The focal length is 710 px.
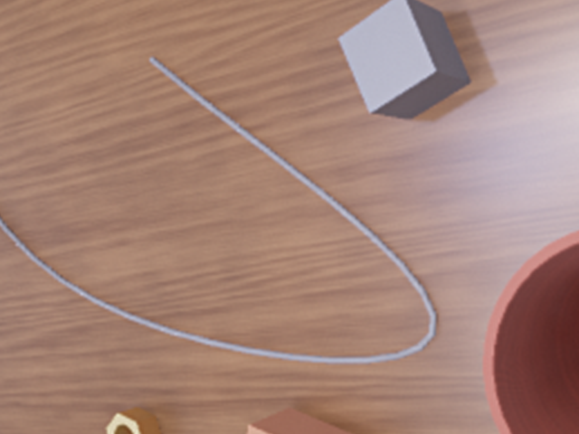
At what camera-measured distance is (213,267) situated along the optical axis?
0.39 metres

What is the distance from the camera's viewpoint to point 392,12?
0.28 meters

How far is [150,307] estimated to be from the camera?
0.42 metres

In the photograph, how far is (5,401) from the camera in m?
0.51

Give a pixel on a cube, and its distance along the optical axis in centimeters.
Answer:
[403,59], 27.4 centimeters

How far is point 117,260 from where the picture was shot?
431 mm
